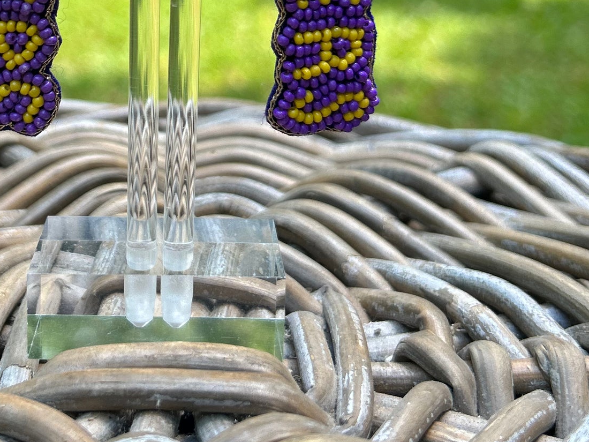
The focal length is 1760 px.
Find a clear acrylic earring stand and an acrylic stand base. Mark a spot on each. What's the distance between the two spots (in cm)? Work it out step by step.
Clear acrylic earring stand: at (115, 240), depth ≈ 32.2 cm
Acrylic stand base: at (98, 287), depth ≈ 30.8 cm
Gap in the image plane ≈ 0.7 cm
Depth gap = 32.2 - 30.8 = 1.4 cm
Distance = √(gap in the image plane² + depth gap²) = √(0.7² + 1.4²) = 1.6 cm
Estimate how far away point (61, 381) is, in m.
0.273
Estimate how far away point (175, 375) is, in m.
0.275
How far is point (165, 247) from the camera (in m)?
0.311
